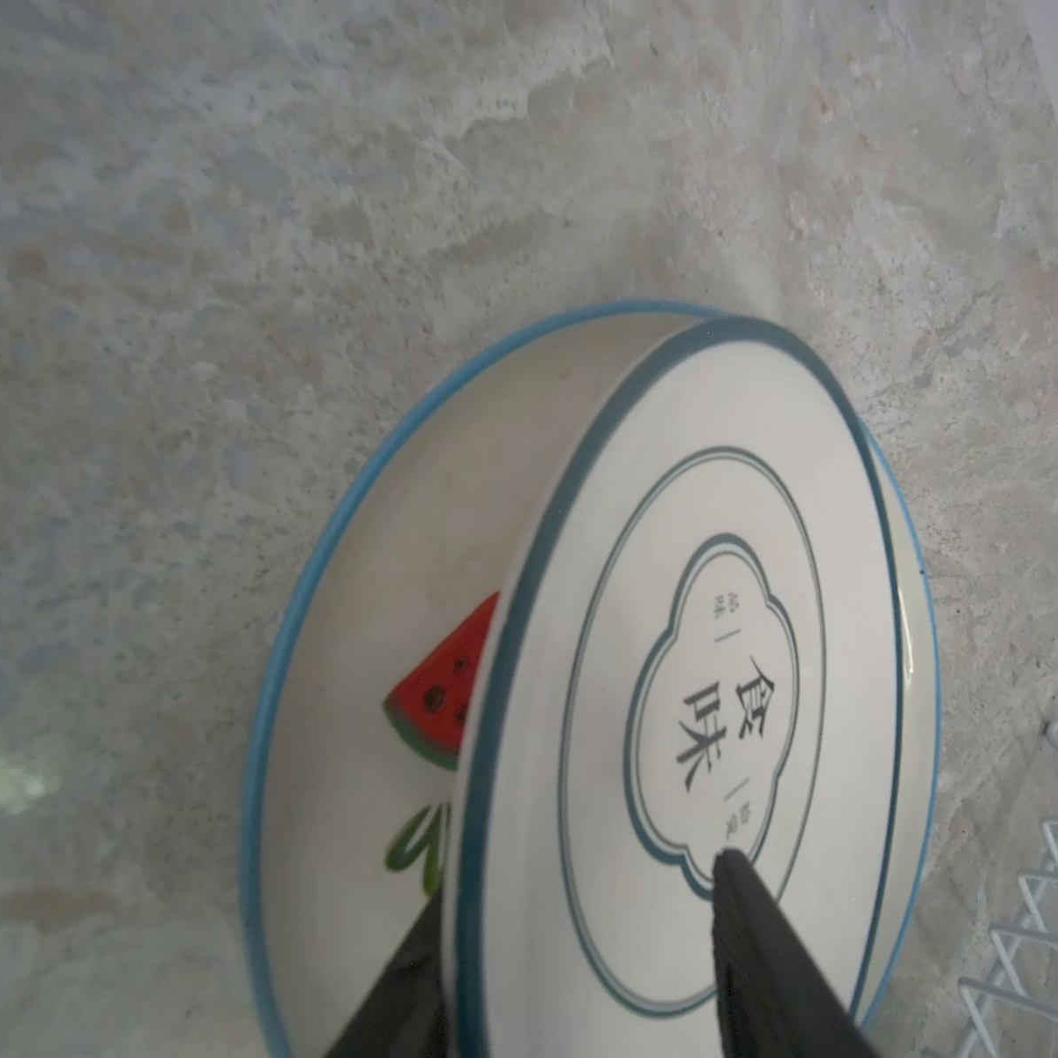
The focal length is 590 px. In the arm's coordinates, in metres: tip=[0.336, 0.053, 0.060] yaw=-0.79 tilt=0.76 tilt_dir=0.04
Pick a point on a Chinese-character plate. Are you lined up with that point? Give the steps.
Chinese-character plate: at (684, 686)
Spot straight below the gripper: (568, 864)
Error right in the image: about 0.038 m
Error up in the image: about 0.023 m
Image right, in the arm's axes = (cos(yaw), sin(yaw)) = (cos(-0.79), sin(-0.79)) = (0.704, -0.710)
Image up, in the arm's axes = (-sin(yaw), cos(yaw)) = (0.710, 0.704)
Move = error right * image right + error up * image up = 0.038 * (0.704, -0.710) + 0.023 * (0.710, 0.704) = (0.043, -0.011) m
Target = tip + move = (0.336, 0.053) + (0.043, -0.011) = (0.379, 0.042) m
Distance to move = sqrt(0.043^2 + (-0.011)^2) = 0.044 m
Lined up (within 0.02 m)? 0.044 >= 0.02, so no
